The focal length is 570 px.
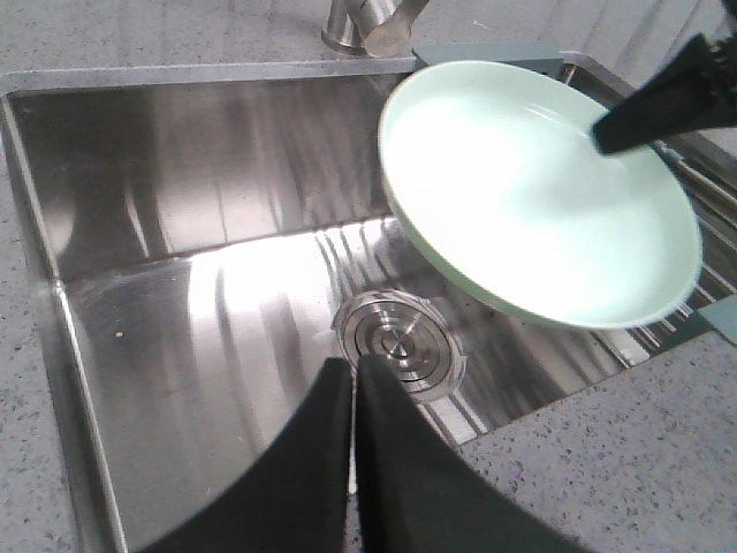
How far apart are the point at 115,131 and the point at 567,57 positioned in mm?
479

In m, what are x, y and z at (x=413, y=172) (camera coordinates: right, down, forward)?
(0.035, -0.047, 0.334)

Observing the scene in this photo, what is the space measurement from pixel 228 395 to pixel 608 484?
12.35 inches

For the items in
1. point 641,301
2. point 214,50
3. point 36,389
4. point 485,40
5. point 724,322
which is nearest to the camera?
point 36,389

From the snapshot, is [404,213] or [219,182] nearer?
[404,213]

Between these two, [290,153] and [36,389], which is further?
[290,153]

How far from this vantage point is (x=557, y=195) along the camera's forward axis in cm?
34.8

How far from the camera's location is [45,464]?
23.8 cm

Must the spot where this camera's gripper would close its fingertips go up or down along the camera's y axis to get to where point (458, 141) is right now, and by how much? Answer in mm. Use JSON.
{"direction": "up", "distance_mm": 100}

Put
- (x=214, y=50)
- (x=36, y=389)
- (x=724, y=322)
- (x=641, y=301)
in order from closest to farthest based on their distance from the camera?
1. (x=36, y=389)
2. (x=641, y=301)
3. (x=724, y=322)
4. (x=214, y=50)

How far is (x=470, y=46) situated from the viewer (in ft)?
1.86

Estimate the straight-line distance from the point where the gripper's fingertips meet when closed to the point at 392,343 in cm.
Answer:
45.3

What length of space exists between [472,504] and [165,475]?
16.44 inches

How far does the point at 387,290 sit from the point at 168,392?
0.25 m

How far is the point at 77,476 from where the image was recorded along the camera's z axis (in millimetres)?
234

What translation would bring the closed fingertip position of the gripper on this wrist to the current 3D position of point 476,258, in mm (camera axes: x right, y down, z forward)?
(63, -27, 177)

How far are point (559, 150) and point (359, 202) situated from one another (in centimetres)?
31.1

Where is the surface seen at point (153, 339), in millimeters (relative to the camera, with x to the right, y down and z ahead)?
(-178, 77, 505)

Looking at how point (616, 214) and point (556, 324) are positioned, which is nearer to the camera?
point (556, 324)

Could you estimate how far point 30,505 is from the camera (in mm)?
227

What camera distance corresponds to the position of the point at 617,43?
722mm

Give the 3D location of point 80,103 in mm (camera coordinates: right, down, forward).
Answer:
(-205, -112, 429)

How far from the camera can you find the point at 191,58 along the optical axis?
0.50 m

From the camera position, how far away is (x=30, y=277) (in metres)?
0.30

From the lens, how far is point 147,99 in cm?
45.0

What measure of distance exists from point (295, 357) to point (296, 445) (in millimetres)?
449

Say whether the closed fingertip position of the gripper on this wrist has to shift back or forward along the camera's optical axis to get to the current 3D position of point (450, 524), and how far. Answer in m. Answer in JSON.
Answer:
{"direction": "back", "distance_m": 0.058}
